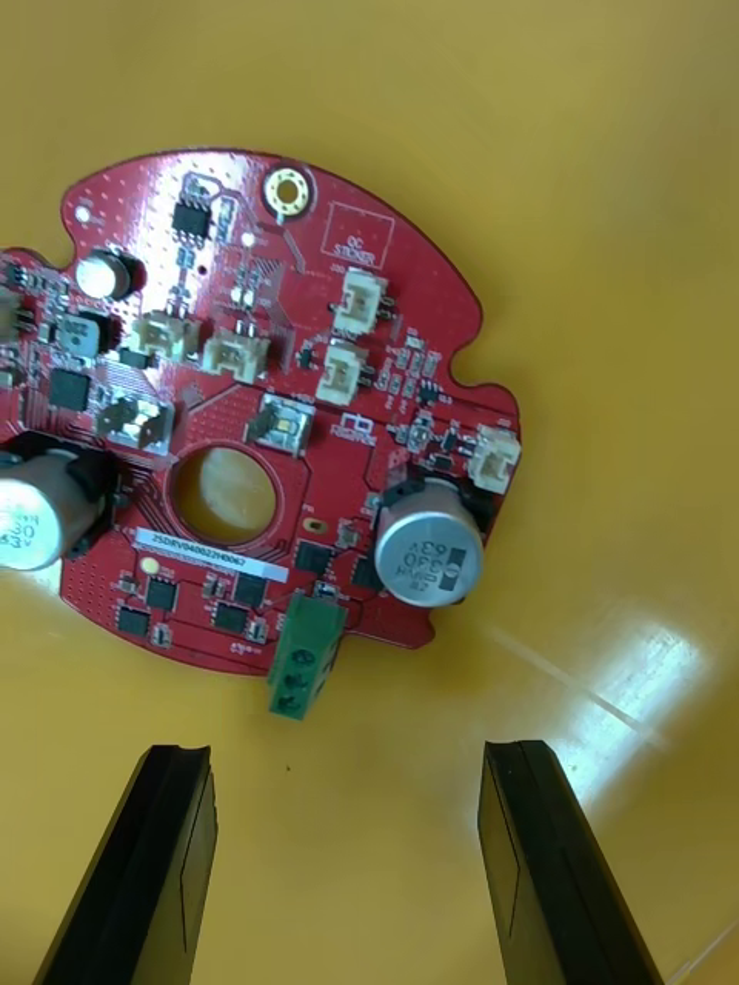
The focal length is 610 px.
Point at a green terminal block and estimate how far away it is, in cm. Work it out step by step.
Pixel: (308, 641)
Opposite edges: (287, 717), (320, 601)
Apparent span = √((320 − 287)² + (717 − 601)²) = 121 px
Physical span ≈ 2.0 cm
Depth = focal length × physical span / apparent span = 610 × 2.0 / 121 = 10.1 cm
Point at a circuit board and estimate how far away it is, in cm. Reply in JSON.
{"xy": [322, 333], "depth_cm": 9.4}
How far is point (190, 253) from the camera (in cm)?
9.1
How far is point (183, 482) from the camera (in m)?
0.11
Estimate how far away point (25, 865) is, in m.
0.13
